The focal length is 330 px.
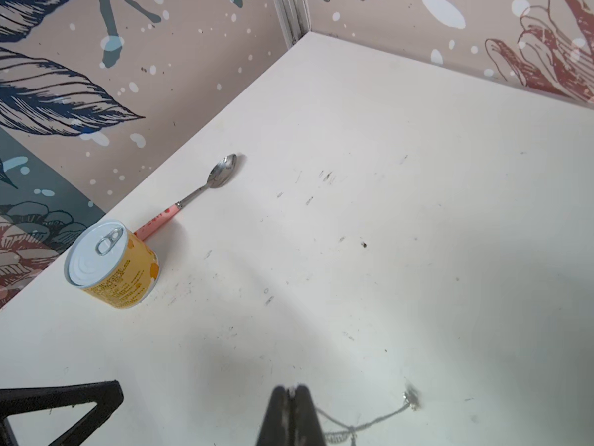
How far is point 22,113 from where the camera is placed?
0.410 m

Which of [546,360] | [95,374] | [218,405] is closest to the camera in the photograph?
[546,360]

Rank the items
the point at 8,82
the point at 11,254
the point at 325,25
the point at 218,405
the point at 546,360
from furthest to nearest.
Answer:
the point at 325,25 > the point at 11,254 > the point at 8,82 > the point at 218,405 > the point at 546,360

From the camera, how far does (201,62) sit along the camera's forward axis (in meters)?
0.540

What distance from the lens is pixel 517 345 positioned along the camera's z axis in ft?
0.874

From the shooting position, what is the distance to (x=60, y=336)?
1.267ft

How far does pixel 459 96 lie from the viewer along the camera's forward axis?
0.412 m

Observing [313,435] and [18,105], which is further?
[18,105]

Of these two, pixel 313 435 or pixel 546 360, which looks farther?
pixel 546 360

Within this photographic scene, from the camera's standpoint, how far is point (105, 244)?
357 millimetres

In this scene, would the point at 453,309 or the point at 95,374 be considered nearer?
the point at 453,309

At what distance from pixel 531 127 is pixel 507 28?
0.403ft

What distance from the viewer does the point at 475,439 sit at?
244mm

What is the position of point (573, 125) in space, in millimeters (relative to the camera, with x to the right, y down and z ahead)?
(288, -95, 351)

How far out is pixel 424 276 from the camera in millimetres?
312

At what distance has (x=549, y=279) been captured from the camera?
284 mm

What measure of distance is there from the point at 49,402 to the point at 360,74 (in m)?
0.479

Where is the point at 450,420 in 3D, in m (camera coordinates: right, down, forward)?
(0.113, 0.136, 0.253)

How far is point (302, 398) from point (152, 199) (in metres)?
0.432

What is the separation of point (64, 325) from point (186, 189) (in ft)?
0.683

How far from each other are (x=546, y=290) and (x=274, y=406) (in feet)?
0.940

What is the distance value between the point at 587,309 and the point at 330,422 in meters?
0.217

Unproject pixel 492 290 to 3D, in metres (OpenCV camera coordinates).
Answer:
(0.167, 0.053, 0.291)
